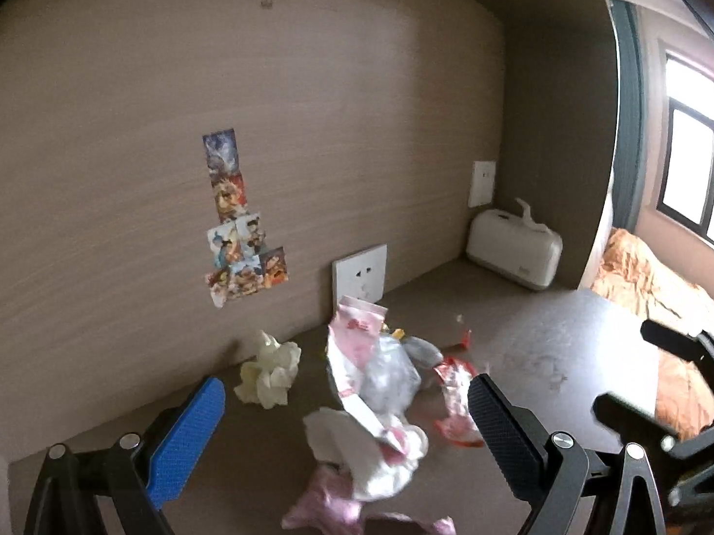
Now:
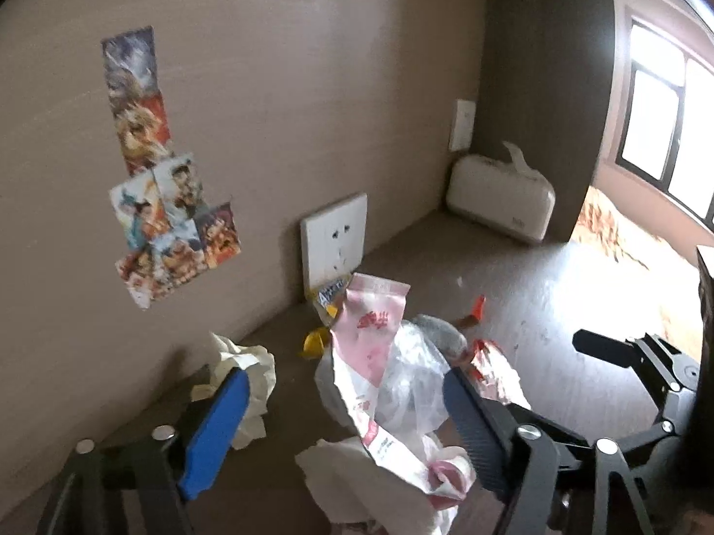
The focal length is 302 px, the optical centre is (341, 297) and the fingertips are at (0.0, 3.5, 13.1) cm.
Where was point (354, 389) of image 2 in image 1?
[344, 369]
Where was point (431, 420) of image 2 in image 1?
[400, 403]
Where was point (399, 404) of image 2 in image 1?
[378, 389]
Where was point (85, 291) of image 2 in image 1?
[182, 289]
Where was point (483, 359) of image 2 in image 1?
[449, 370]
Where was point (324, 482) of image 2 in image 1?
[319, 434]
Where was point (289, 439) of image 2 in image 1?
[301, 408]
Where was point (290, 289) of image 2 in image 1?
[323, 311]
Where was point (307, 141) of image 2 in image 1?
[339, 206]
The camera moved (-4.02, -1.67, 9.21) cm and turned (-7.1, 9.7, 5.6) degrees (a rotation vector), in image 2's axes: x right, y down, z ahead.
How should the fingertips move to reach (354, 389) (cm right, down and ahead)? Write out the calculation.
Match in image 1: (344, 369)
Lens distortion: small
Without the rotation = (344, 369) rotated by (7.1, -9.7, -5.6) degrees = (298, 333)
Parallax in x = 298 − 354 = -56 px
Pixels from centre = 298 − 341 = -43 px
Depth = (focal length × move right − pixels from centre × move ahead) ÷ parallax = (302 × (-4.02) − (-43) × 9.21) ÷ (-56) = (-1214.04 − (-396.03)) ÷ (-56) = -818.01 ÷ (-56) = 14.6 cm
Right of the camera ≈ 0.6 cm
Down from the camera ≈ 4.6 cm
Offset = (right, down, depth) − fingertips = (0.6, 4.6, 14.6) − (0.0, 3.5, 13.1) = (0.6, 1.1, 1.5) cm
Between the fingers? maybe
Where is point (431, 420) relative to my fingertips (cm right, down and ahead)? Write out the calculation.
Match in image 1: (400, 403)
Lens distortion: large, but it has little effect on this depth
Without the rotation = (400, 403) rotated by (7.1, -9.7, -5.6) degrees = (355, 357)
Parallax in x = 355 − 431 = -76 px
Pixels from centre = 355 − 341 = 14 px
Depth = (focal length × move right − pixels from centre × move ahead) ÷ parallax = (302 × (-4.02) − 14 × 9.21) ÷ (-76) = (-1214.04 − 128.94) ÷ (-76) = -1342.98 ÷ (-76) = 17.7 cm
Right of the camera ≈ 5.8 cm
Down from the camera ≈ 7.9 cm
Offset = (right, down, depth) − fingertips = (5.8, 7.9, 17.7) − (0.0, 3.5, 13.1) = (5.8, 4.4, 4.6) cm
Between the fingers? no
